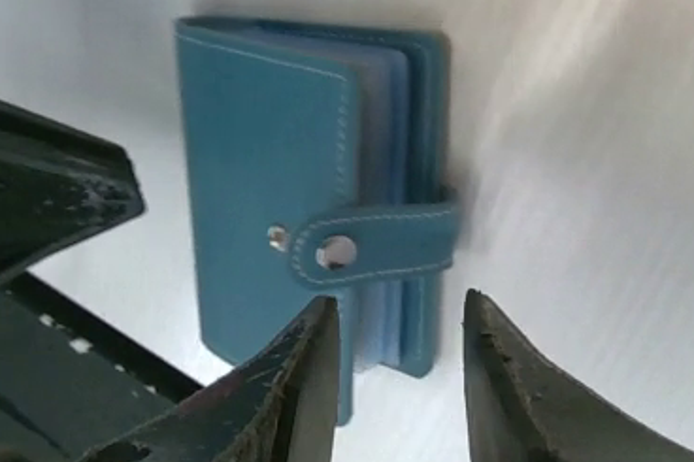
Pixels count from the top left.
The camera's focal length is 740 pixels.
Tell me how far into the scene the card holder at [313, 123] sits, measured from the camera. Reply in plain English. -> 18.0 cm from the camera.
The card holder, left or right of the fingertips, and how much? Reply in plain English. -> Approximately 2.2 cm to the left.
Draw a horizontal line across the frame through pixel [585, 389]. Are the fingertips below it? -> No.
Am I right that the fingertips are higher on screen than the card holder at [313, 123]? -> No.
